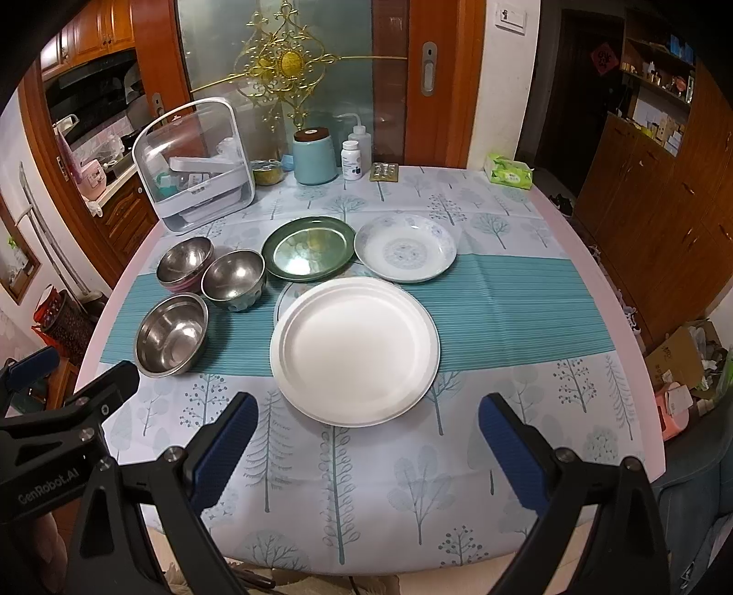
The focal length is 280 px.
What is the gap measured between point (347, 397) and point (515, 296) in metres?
0.320

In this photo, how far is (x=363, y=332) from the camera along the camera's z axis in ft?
1.303

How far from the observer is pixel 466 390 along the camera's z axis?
341 mm

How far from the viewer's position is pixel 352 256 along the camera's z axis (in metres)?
0.463

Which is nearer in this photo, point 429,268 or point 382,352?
point 382,352

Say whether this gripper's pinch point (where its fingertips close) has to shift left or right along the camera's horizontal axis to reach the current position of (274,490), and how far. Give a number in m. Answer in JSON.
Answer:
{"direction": "left", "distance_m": 0.111}

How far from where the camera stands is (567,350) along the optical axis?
0.365 meters

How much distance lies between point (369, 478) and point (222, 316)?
0.329 m

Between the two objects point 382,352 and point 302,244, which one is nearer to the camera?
point 382,352

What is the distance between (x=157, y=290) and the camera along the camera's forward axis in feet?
1.490

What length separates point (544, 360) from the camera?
35.9 cm

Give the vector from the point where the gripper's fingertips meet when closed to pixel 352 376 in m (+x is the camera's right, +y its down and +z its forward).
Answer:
(-0.020, 0.043, 0.228)

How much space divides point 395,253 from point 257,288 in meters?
0.241

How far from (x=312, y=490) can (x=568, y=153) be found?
11.158ft

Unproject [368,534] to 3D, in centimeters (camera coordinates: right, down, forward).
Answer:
(0.0, 24.3, 24.1)

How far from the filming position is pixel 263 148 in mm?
691

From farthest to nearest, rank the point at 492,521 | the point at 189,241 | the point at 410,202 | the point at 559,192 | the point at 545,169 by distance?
the point at 545,169 > the point at 559,192 > the point at 410,202 > the point at 189,241 > the point at 492,521

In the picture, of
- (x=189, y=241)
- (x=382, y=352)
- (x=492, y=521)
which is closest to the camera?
(x=492, y=521)

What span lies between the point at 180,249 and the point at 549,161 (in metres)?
3.528

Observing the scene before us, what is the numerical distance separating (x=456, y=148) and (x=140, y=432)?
0.962 metres

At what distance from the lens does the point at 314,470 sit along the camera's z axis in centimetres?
28.7

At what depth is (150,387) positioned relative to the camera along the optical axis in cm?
33.7

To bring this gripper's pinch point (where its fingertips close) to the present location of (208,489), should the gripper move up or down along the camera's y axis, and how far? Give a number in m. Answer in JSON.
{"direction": "down", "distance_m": 0.020}

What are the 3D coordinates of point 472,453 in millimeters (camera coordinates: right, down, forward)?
(126, 167, 293)

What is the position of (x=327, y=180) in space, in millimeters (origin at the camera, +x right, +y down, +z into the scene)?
(-102, -343, 648)

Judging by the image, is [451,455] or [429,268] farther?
[429,268]

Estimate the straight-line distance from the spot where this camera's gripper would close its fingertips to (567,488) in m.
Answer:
0.095
